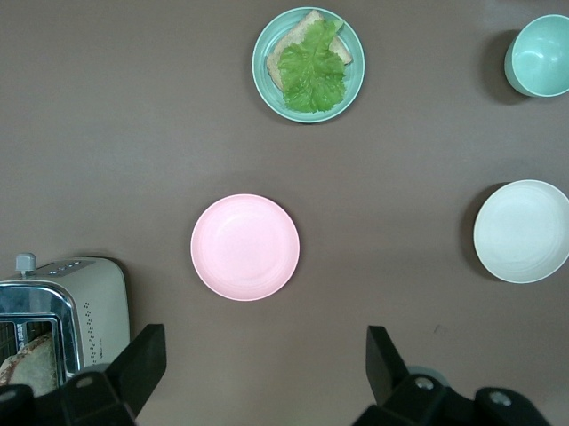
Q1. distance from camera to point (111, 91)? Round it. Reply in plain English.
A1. The distance between the lens and point (111, 91) is 63 centimetres.

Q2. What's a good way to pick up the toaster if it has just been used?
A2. Let it cool, then lift from underneath.

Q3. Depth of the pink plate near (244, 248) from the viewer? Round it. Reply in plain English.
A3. From the viewpoint of this photo, the pink plate near (244, 248) is 66 centimetres away.

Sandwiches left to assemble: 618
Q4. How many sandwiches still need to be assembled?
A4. 618 sandwiches

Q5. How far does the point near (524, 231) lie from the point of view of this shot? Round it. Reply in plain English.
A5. The distance from the camera to the point near (524, 231) is 66 centimetres.

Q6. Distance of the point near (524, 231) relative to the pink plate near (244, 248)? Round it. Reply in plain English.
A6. A straight line from the pink plate near (244, 248) to the point near (524, 231) would be 54 centimetres long.

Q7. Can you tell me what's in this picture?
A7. A toaster holding bread sits on a grey-brown surface with a few plates, a bowl, and some bread topped with lettuce, while black gripper fingers show at the bottom edge.

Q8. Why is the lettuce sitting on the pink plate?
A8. The lettuce is actually on the mint green plate; the pink one is empty.

